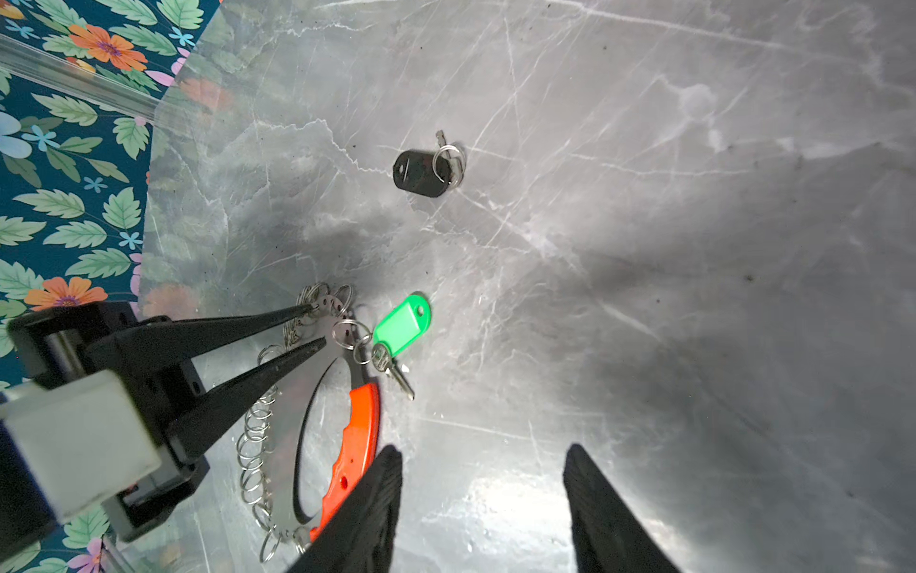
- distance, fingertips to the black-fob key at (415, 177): 15 cm
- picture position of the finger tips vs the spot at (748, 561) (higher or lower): higher
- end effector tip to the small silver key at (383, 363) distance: 11 cm
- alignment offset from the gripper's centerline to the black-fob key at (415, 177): left: 4 cm, then up: 5 cm
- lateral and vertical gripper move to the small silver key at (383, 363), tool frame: left: 6 cm, then down: 4 cm
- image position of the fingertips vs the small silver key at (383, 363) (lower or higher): lower
